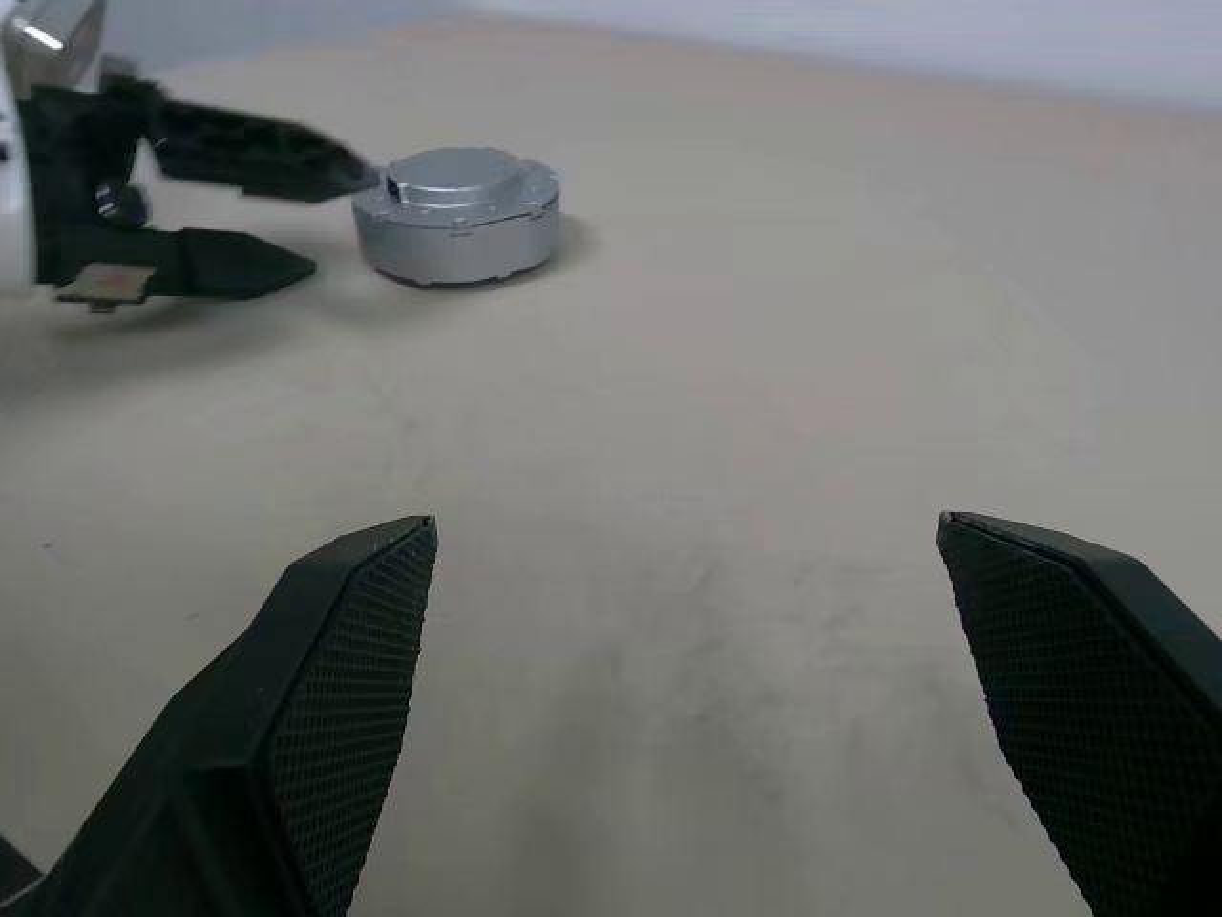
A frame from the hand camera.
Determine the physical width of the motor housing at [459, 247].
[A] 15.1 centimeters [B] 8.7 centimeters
[B] 8.7 centimeters

